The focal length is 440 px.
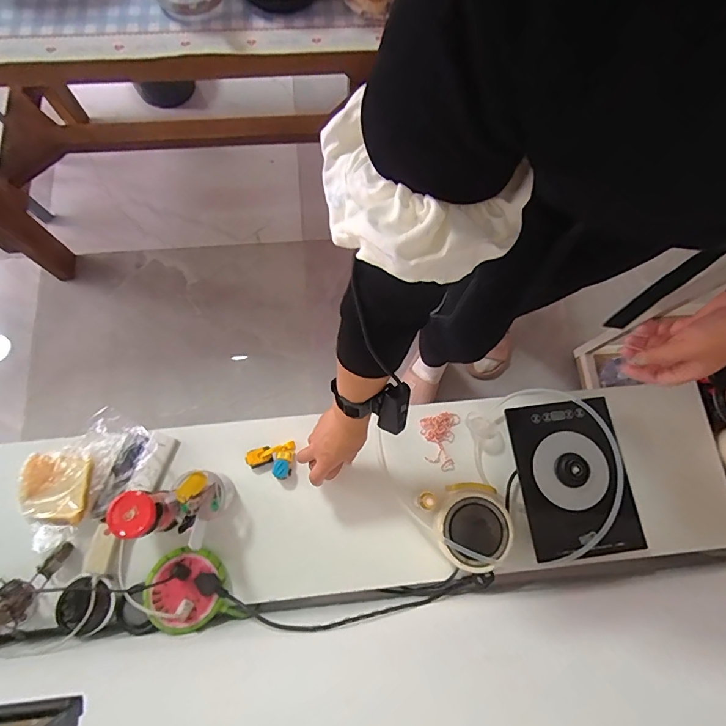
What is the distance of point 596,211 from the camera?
48.7 centimetres

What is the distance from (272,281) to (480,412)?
79.6cm

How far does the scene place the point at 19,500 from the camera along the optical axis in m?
0.732

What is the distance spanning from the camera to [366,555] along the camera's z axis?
74.3cm

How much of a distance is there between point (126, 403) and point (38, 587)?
0.612 meters

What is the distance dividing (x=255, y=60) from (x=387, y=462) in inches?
26.66

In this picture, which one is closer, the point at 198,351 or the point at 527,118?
the point at 527,118

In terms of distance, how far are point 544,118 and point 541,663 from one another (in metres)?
0.576

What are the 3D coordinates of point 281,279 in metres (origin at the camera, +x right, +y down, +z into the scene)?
(-0.247, -0.252, 1.324)

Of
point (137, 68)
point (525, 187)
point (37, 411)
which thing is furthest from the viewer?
point (37, 411)

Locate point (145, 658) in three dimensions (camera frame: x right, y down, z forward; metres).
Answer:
(-0.304, 0.414, 0.612)

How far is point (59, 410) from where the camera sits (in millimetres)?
1208

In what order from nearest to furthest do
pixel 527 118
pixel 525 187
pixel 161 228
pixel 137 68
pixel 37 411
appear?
1. pixel 525 187
2. pixel 527 118
3. pixel 137 68
4. pixel 37 411
5. pixel 161 228

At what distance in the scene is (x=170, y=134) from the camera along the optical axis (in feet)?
3.789

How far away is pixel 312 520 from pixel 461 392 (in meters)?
0.704

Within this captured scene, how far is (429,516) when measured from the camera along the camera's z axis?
2.473 ft

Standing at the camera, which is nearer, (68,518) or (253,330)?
(68,518)

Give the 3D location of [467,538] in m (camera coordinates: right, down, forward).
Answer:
(0.166, 0.278, 0.691)

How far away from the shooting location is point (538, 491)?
0.747 meters

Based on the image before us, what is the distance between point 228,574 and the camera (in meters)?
0.700

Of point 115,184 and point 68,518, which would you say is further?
point 115,184

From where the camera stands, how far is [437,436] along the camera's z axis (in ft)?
2.620

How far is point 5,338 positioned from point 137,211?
0.577 metres
